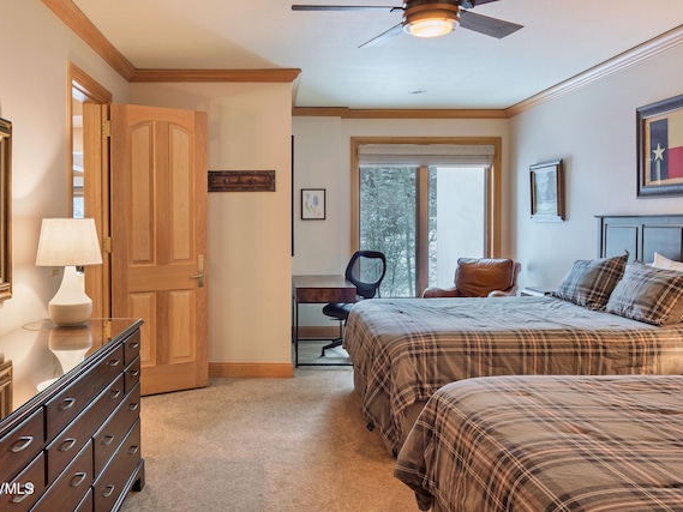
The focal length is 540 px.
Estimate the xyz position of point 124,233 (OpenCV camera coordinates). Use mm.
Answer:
(-1587, -166, 3929)

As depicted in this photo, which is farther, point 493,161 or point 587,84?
point 493,161

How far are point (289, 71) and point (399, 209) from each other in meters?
2.41

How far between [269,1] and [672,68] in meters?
2.76

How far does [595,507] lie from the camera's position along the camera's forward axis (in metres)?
1.16

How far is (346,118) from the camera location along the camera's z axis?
6.12 m

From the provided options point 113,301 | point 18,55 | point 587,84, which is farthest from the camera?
point 587,84

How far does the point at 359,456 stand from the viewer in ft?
10.0

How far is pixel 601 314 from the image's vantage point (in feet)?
11.4

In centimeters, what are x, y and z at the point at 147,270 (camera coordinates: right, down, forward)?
(-145, 11, 402)

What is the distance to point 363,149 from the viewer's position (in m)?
6.12

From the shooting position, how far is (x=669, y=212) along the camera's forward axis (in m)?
3.78

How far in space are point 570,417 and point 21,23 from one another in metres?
2.96

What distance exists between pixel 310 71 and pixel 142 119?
1.44 m

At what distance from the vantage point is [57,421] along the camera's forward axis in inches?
63.9

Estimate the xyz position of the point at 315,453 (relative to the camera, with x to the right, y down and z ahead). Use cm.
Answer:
(-15, 112, 307)

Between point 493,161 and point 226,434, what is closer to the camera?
point 226,434

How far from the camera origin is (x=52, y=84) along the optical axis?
3.00m

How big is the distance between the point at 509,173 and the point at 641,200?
2317 millimetres

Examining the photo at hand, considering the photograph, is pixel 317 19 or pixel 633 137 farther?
pixel 633 137

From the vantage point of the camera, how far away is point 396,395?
2805mm

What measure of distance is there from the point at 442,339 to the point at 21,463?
205 centimetres

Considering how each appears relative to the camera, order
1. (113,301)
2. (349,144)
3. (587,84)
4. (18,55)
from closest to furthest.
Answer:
(18,55) → (113,301) → (587,84) → (349,144)
